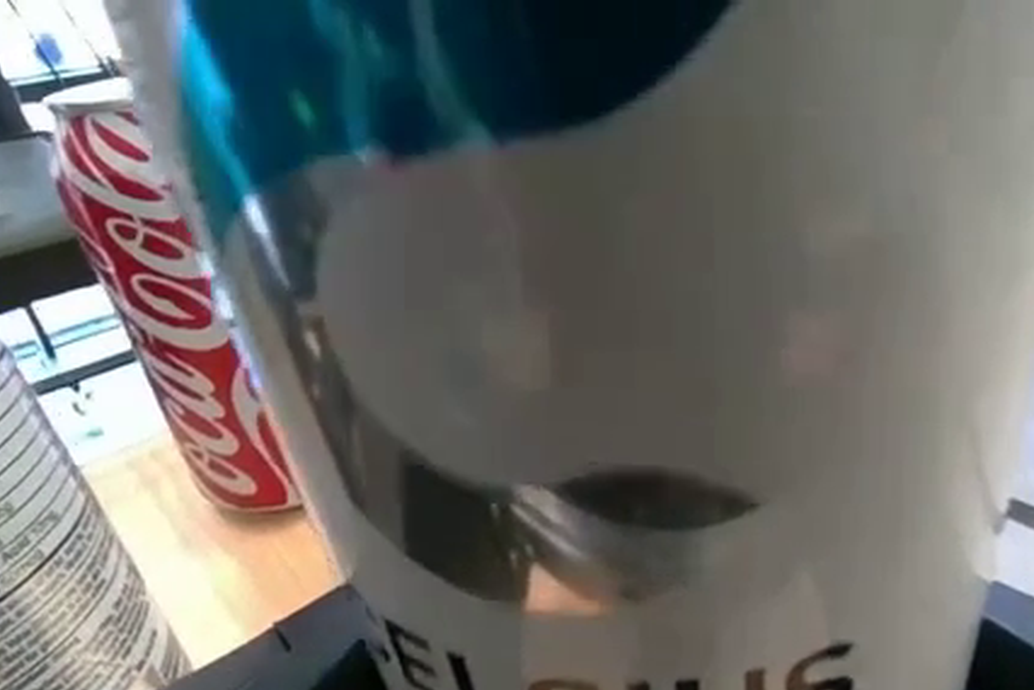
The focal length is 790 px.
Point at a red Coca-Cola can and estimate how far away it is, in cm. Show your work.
Position in the image: (148, 257)
Endpoints: (70, 90), (262, 510)
Size in pixels = sqrt((262 - 70)^2 + (510 - 90)^2) = 462 px
Actual size ≈ 11.9 cm
Depth = focal length * actual size / size in pixels = 790 * 11.9 / 462 = 20.3 cm
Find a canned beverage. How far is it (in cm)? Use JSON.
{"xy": [638, 240], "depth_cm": 4.1}
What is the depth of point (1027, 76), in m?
0.042
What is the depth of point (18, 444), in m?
0.108
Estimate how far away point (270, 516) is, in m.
0.245
